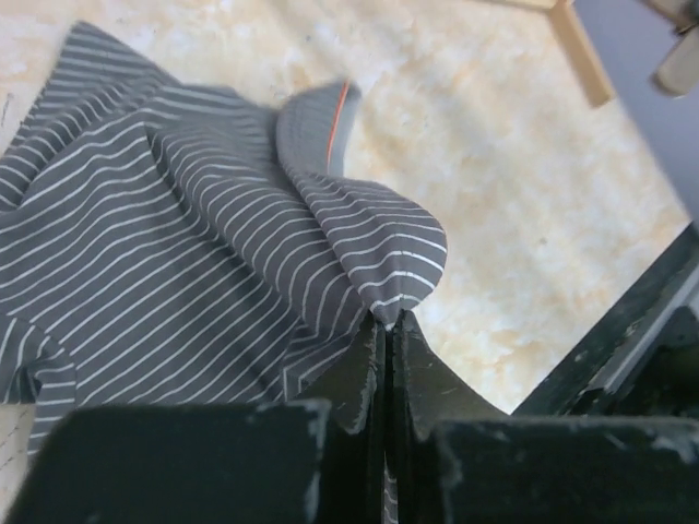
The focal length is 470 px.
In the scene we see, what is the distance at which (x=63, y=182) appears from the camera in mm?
221

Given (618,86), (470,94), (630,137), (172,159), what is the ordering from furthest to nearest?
(618,86) > (630,137) > (470,94) > (172,159)

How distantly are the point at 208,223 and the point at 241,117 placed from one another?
0.086m

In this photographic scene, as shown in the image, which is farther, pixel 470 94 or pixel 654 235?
pixel 654 235

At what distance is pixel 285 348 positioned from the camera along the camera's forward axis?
0.741 ft

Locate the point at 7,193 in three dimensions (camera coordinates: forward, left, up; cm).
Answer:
(21.3, 14.6, 2.9)

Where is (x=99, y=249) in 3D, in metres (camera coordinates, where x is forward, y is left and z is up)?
(0.224, 0.113, 0.006)

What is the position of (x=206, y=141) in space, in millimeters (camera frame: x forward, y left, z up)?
(260, 76, 65)

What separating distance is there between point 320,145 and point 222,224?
11.3 cm

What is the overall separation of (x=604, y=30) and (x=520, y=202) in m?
0.388

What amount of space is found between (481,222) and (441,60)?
156 mm

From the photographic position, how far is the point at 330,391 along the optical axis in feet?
0.278

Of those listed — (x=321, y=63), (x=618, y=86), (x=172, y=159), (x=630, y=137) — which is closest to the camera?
(x=172, y=159)

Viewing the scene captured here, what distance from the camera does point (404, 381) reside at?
0.288ft

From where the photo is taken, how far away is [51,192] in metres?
0.217

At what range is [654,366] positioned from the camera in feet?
1.290

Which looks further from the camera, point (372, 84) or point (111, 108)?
point (372, 84)

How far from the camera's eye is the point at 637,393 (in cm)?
37.3

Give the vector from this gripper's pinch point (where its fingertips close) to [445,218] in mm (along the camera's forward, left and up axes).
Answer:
(201, -59, 52)

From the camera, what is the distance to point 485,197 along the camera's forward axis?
1.244 ft

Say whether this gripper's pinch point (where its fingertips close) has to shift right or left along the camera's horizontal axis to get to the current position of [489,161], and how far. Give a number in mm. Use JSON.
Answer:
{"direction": "right", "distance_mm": 108}

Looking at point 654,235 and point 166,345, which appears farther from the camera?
point 654,235

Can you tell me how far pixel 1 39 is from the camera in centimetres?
25.0

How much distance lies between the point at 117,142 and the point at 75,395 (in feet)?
0.403

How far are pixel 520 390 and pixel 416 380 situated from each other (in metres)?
0.274

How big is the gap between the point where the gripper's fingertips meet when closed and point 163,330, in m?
0.126

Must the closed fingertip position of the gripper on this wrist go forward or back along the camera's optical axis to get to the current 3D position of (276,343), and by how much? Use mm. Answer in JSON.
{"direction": "forward", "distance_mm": 80}
